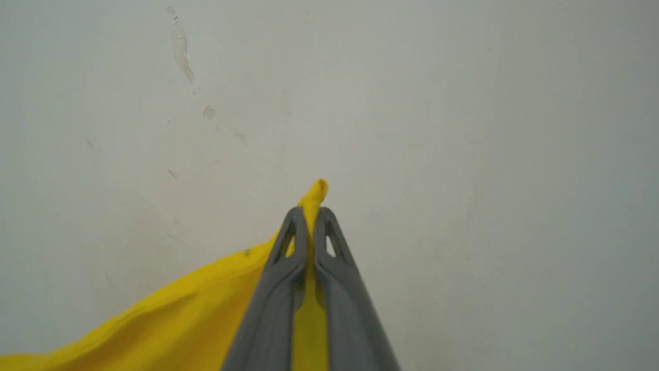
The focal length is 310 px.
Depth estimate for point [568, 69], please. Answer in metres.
0.338 metres
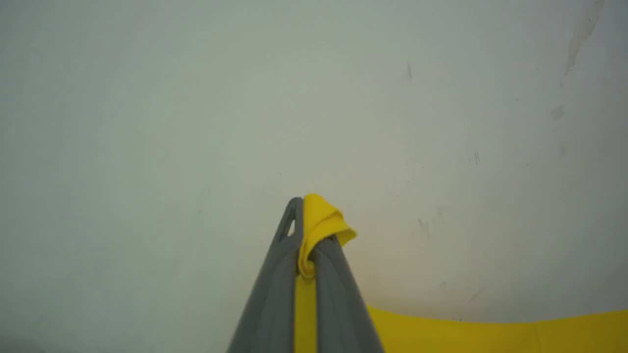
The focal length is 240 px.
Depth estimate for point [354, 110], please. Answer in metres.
0.240 metres
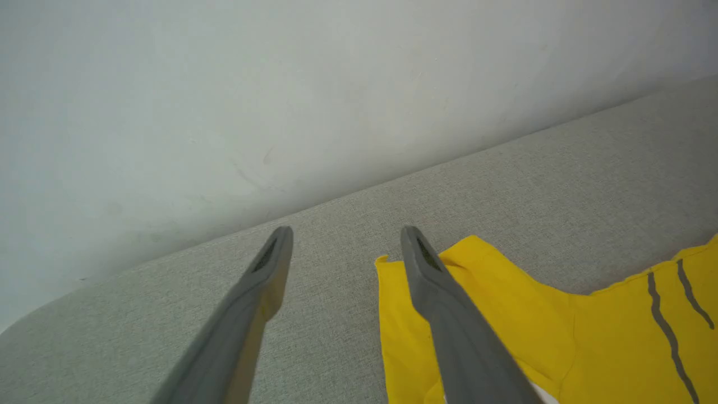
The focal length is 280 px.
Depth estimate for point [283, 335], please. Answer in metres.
0.209 metres
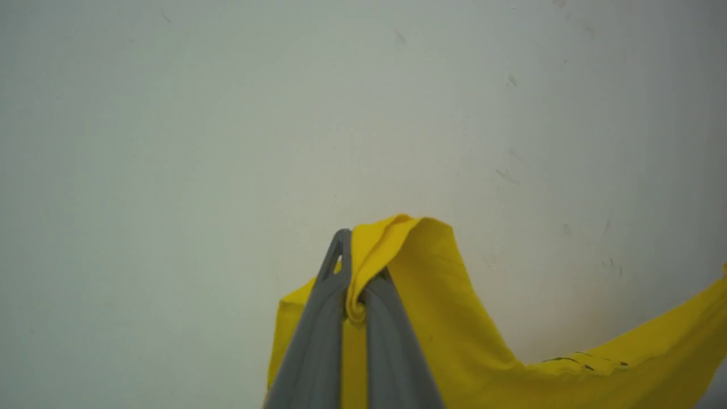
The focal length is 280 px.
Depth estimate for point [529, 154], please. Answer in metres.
0.286 metres
